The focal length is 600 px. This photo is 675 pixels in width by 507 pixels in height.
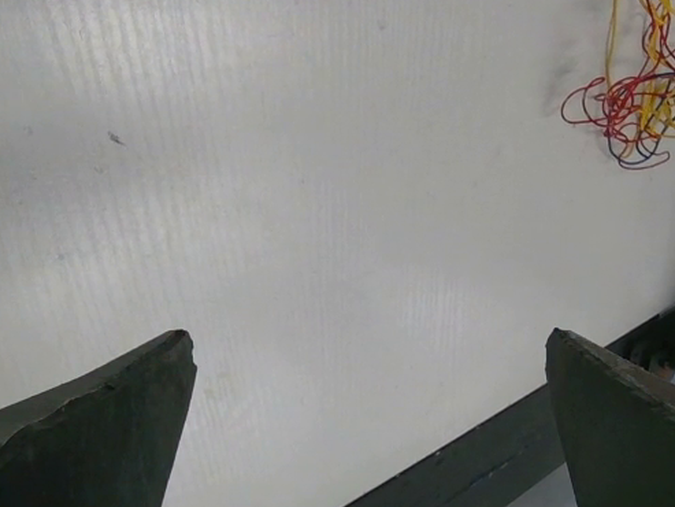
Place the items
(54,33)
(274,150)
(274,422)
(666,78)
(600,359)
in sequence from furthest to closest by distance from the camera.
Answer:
(666,78) > (274,422) > (274,150) > (54,33) > (600,359)

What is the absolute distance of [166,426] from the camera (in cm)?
12.8

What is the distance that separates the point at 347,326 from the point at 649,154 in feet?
1.031

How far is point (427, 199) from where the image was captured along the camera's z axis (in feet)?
1.142

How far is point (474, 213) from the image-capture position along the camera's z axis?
37.6 centimetres

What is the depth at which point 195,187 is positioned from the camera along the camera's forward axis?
0.262 metres

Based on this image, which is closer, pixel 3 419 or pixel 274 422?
pixel 3 419

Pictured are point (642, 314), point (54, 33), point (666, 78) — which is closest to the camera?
point (54, 33)

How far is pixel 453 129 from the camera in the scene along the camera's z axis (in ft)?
1.117

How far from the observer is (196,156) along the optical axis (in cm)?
25.8

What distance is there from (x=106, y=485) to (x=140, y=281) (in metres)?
0.172

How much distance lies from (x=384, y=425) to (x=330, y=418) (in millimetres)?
51

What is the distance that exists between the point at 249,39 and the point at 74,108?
7.6 cm

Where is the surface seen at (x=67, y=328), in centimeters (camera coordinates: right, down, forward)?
(-11.3, 3.1, 25.3)

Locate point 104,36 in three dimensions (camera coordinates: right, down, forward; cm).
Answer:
(-8.5, -7.9, 22.2)

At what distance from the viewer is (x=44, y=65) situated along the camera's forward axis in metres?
0.214

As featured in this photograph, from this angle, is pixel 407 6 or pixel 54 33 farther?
pixel 407 6

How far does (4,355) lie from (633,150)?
1.480 ft

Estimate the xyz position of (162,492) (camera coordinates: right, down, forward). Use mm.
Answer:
(-38, 52, 128)

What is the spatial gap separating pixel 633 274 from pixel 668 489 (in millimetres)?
518

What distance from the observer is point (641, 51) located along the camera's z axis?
422mm

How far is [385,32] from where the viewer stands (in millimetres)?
290

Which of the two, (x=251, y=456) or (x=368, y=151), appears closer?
(x=368, y=151)
